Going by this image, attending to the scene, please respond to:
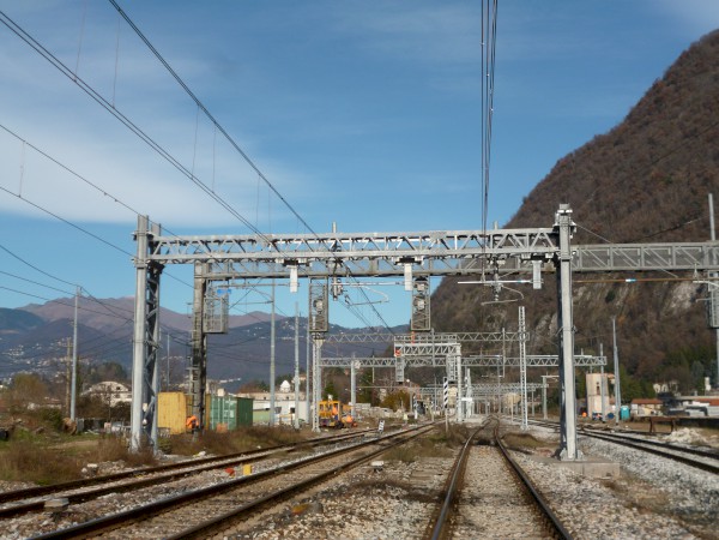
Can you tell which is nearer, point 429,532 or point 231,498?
point 429,532

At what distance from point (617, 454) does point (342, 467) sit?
15.4 metres

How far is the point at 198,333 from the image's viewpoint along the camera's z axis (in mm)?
41719

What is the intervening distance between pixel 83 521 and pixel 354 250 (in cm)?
1878

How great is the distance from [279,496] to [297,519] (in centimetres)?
301

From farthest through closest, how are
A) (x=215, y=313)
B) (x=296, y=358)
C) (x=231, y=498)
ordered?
(x=296, y=358) → (x=215, y=313) → (x=231, y=498)

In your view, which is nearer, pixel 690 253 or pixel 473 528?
pixel 473 528

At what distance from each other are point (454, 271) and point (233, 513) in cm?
2168

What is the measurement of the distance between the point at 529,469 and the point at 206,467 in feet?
33.5

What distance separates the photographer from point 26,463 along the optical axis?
2455cm

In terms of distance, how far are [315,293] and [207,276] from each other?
632 cm

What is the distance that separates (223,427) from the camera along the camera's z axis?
172 ft

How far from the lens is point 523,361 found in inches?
2445

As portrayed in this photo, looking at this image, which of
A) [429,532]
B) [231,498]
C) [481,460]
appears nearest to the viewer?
[429,532]

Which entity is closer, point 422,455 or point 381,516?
point 381,516

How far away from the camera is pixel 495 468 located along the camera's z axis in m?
28.5

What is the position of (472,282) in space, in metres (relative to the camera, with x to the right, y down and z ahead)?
(4.82, 0.54, 36.78)

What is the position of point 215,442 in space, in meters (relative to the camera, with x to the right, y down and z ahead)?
(-6.20, 7.39, 37.09)

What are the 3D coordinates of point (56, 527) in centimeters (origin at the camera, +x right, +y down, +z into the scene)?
(-507, 431, 1447)

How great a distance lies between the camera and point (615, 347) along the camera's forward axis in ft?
258

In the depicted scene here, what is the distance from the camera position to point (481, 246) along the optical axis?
105 feet

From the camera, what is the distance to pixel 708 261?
37.2 m

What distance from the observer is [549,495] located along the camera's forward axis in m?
20.0
